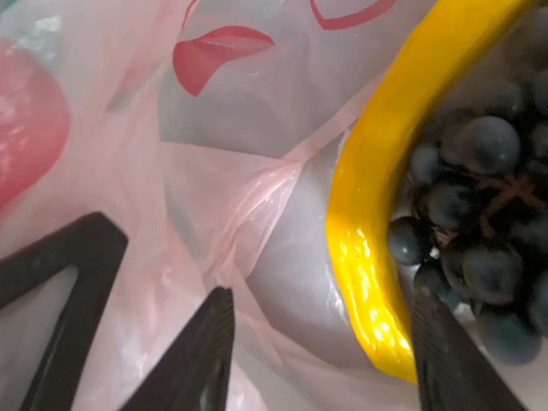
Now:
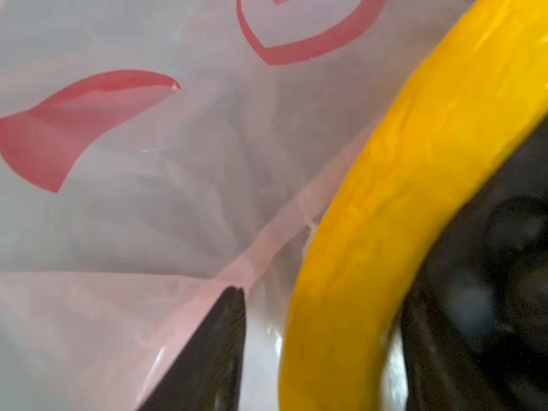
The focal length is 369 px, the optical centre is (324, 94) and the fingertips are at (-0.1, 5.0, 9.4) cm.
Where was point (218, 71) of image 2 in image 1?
[296, 33]
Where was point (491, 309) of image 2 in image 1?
[436, 156]
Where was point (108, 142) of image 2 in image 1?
[230, 66]
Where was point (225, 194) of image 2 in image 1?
[293, 107]
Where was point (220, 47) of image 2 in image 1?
[299, 19]
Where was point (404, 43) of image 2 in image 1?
[407, 21]
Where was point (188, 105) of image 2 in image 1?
[278, 54]
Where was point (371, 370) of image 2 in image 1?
[381, 196]
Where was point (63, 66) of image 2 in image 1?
[215, 19]
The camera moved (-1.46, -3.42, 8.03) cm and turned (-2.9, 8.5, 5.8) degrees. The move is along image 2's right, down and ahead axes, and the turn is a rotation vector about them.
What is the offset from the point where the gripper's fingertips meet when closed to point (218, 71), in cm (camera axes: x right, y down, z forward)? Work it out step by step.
Match in image 1: (296, 33)
Lens distortion: small
Corrected for the turn = (296, 33) rotated by (2.9, -8.5, -5.8) degrees = (232, 18)
Parallax in y = 18 - 71 = -53 px
Pixels from centre = 18 - 94 = -76 px
Depth = (focal length * move down - pixels from centre * move ahead) / parallax = (369 * (-3.42) - (-76) * 8.03) / (-53) = (-1261.98 - (-610.28)) / (-53) = -651.7 / (-53) = 12.3 cm
Right of the camera = (x - centre x) * depth / focal length = (218 - 324) * 12.3 / 369 = -3.5 cm
Down from the camera = (y - centre y) * depth / focal length = (71 - 94) * 12.3 / 369 = -0.8 cm
From the fingertips = (right, down, depth) - fingertips = (-3.5, -0.8, 12.3) - (-0.1, 5.0, 9.4) = (-3.4, -5.8, 2.9) cm
Is that point where the fingertips would close? no
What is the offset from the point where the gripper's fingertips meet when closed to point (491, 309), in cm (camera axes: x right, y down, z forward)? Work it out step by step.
Match in image 1: (436, 156)
Lens distortion: small
Corrected for the turn = (436, 156) rotated by (2.9, -8.5, -5.8) degrees = (382, 127)
Parallax in y = 127 - 309 = -182 px
Pixels from centre = 127 - 94 = 33 px
Depth = (focal length * move down - pixels from centre * move ahead) / parallax = (369 * (-3.42) - 33 * 8.03) / (-182) = (-1261.98 - 264.99) / (-182) = -1526.97 / (-182) = 8.4 cm
Right of the camera ≈ 3.8 cm
Down from the camera ≈ 4.6 cm
From the fingertips = (right, down, depth) - fingertips = (3.8, 4.6, 8.4) - (-0.1, 5.0, 9.4) = (3.9, -0.4, -1.0) cm
Is that point where the fingertips would close? maybe
